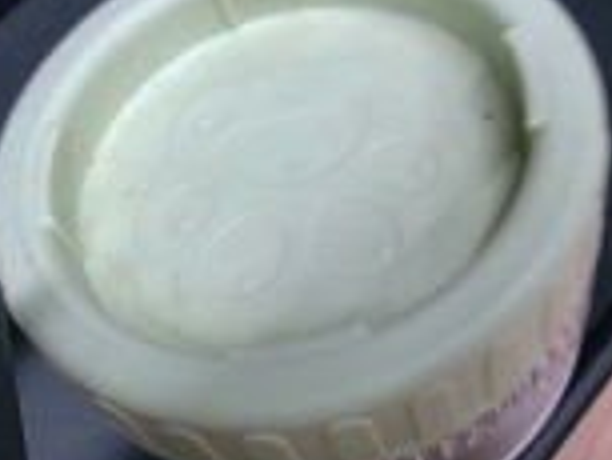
At what distance from the camera does the point at x=258, y=274 appear, in inches? Answer in a sentence. Measured from the camera, the point at x=258, y=274 is 4.4 in away.
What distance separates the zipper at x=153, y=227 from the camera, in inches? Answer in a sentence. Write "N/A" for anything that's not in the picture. N/A
Tell me how far it is between the point at x=142, y=310 and the point at x=606, y=254. Measure in inches. Answer in a sentence. Going straight from the point at x=142, y=310 to the point at x=606, y=254 covers 4.2 in.
If I'm looking through this camera, how far away is the pale green round lidded jar at x=298, y=210, in inches? Answer in a sentence. Write "N/A" for anything that's not in the picture. In this image, the depth of the pale green round lidded jar at x=298, y=210 is roughly 4.6 in.
